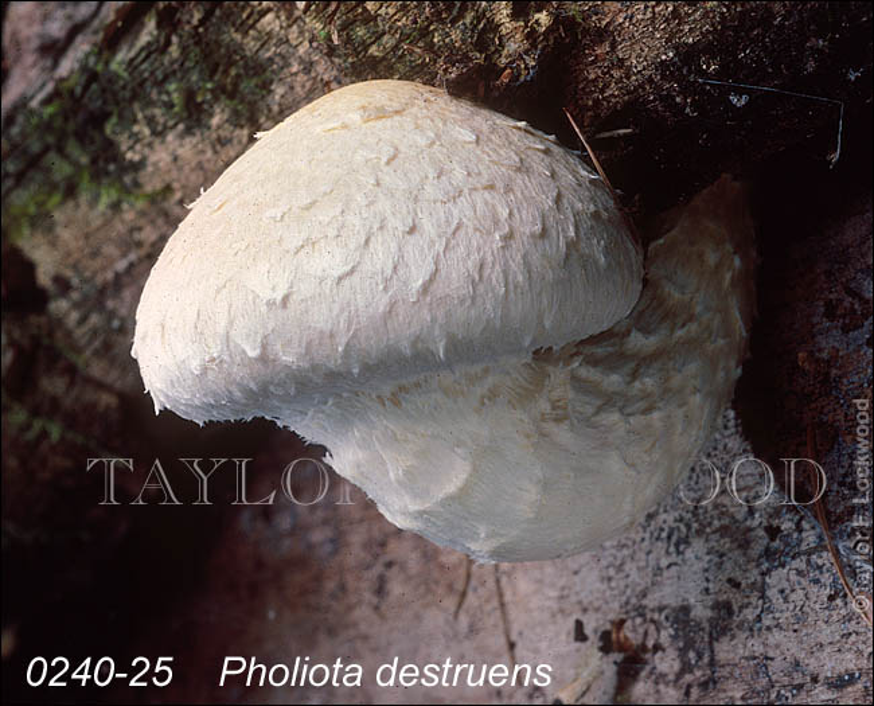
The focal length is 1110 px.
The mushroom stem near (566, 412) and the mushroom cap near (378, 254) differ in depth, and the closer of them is the mushroom cap.
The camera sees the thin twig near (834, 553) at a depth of 247 mm.
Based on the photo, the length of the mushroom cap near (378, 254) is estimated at 84 mm.
